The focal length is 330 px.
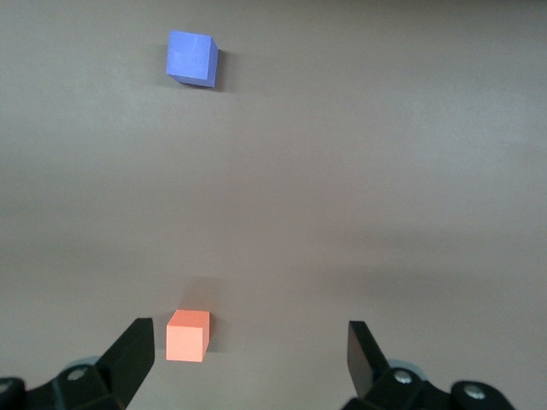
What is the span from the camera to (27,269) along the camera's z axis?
0.583 m

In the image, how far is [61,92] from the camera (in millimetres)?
535

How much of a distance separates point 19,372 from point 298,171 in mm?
642

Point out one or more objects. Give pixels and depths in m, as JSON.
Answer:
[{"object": "orange block", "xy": [188, 336], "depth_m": 0.546}, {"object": "purple block", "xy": [191, 58], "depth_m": 0.471}]

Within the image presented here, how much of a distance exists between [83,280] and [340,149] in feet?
1.673

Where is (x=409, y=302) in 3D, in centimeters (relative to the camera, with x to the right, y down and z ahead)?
(24.6, 17.7, 60.3)

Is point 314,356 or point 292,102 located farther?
point 314,356

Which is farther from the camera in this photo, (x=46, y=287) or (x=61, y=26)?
(x=46, y=287)

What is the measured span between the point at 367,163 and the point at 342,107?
0.337 feet

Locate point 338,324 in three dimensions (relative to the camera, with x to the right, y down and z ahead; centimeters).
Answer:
(11.5, 21.7, 60.8)

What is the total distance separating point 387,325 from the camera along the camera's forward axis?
0.610m

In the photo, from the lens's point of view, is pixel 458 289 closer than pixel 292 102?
No

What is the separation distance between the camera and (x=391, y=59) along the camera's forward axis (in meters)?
0.533

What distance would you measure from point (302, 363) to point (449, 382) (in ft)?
0.943

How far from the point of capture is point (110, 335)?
0.607 metres

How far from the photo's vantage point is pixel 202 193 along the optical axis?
565 mm

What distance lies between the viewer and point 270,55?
0.529 m

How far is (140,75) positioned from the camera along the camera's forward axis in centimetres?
53.2
